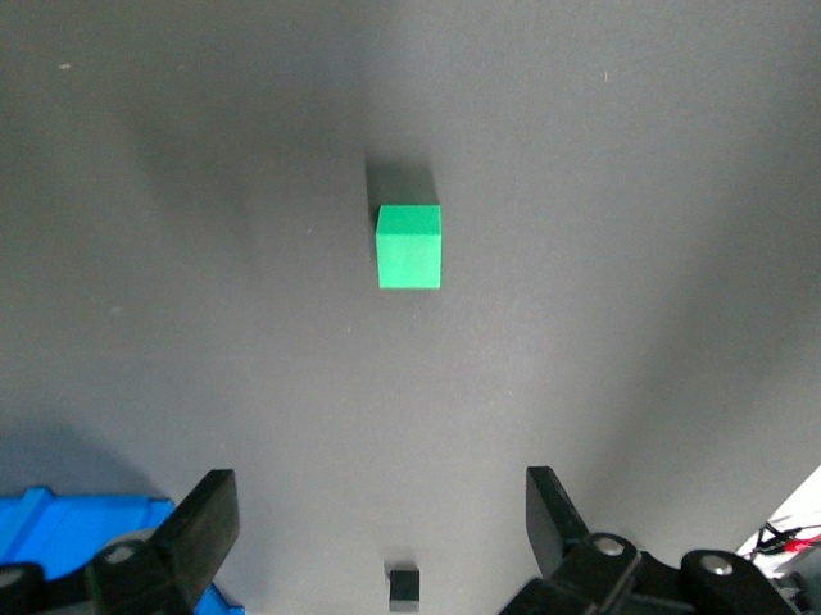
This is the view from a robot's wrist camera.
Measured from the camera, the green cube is 0.27 meters away.
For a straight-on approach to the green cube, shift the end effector 0.01 meters right and 0.10 meters up.
